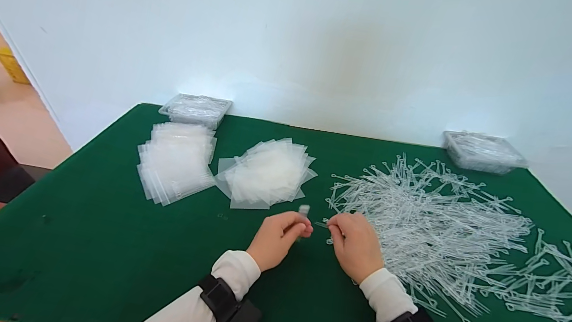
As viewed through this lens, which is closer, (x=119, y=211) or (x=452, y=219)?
(x=452, y=219)

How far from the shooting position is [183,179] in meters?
0.543

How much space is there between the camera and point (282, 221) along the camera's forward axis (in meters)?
0.417

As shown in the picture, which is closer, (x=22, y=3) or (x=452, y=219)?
(x=452, y=219)

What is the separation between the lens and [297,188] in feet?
1.860

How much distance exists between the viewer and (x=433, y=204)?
0.564 metres

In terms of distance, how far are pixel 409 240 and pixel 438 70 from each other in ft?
1.582

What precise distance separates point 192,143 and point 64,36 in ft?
2.047

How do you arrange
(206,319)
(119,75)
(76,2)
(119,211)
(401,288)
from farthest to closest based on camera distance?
(119,75) > (76,2) > (119,211) > (401,288) > (206,319)

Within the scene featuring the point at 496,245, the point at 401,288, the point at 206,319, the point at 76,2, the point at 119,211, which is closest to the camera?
the point at 206,319

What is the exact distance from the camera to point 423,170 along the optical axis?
0.664m

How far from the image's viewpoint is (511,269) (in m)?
0.461

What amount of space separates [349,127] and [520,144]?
0.485 metres

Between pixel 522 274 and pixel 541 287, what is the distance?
0.030 meters

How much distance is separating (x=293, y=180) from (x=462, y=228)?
14.67 inches

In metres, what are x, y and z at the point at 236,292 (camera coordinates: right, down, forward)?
(-0.071, 0.187, 0.350)

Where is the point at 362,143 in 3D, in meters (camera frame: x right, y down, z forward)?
(0.227, -0.053, 0.731)

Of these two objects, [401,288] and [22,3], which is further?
[22,3]

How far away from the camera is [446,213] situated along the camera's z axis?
1.784 ft

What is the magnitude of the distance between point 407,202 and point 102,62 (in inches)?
43.95

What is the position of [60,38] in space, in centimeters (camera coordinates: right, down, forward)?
(-71.3, -38.8, 77.7)

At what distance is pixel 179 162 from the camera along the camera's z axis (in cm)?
55.8

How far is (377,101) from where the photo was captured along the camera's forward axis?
734mm
